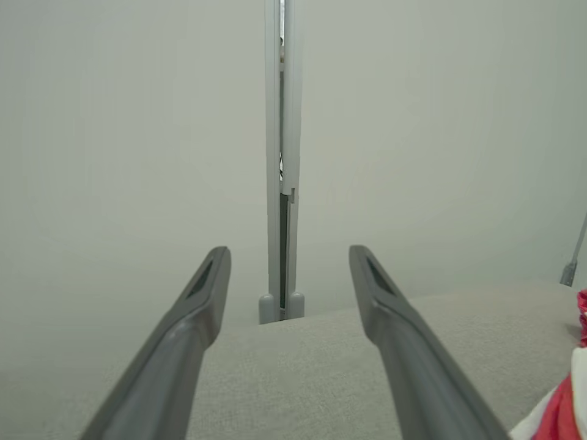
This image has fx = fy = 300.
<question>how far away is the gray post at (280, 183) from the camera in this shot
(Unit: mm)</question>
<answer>692mm</answer>
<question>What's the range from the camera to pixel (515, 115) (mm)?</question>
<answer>802mm</answer>
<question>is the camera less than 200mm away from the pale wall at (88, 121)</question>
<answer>no</answer>
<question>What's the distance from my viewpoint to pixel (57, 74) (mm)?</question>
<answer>514mm</answer>
